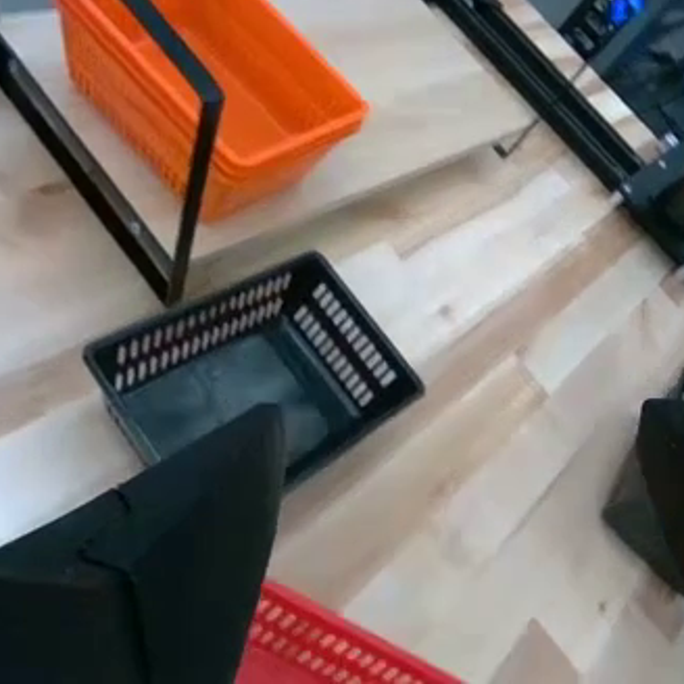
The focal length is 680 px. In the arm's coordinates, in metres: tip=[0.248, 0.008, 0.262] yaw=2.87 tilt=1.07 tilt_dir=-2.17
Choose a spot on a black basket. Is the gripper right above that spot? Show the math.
Black basket: pixel (257, 370)
Spot straight below the gripper: (114, 669)
Offset right in the picture ≈ 0.043 m
Offset up in the picture ≈ 0.169 m
Picture right, in the arm's axes = (cos(yaw), sin(yaw)) = (cos(2.87), sin(2.87)) = (-0.963, 0.268)
Picture up, in the arm's axes = (-sin(yaw), cos(yaw)) = (-0.268, -0.963)
Move = offset right × picture right + offset up × picture up = 0.043 × (-0.963, 0.268) + 0.169 × (-0.268, -0.963) = (-0.087, -0.151) m
Goal = tip + move = (0.248, 0.008) + (-0.087, -0.151) = (0.161, -0.143) m
Length of the move = √((-0.087)² + (-0.151)²) = 0.174 m
Lined up (within 0.02 m)? 0.174 ≥ 0.02, so no
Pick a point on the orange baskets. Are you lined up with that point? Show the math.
Orange baskets: pixel (274, 84)
Spot straight below the gripper: (114, 669)
Offset right in the picture ≈ 0.001 m
Offset up in the picture ≈ 0.325 m
Picture right, in the arm's axes = (cos(yaw), sin(yaw)) = (cos(2.87), sin(2.87)) = (-0.963, 0.268)
Picture up, in the arm's axes = (-sin(yaw), cos(yaw)) = (-0.268, -0.963)
Move = offset right × picture right + offset up × picture up = 0.001 × (-0.963, 0.268) + 0.325 × (-0.268, -0.963) = (-0.088, -0.313) m
Goal = tip + move = (0.248, 0.008) + (-0.088, -0.313) = (0.160, -0.305) m
Length of the move = √((-0.088)² + (-0.313)²) = 0.325 m
Lined up (within 0.02 m)? 0.325 ≥ 0.02, so no
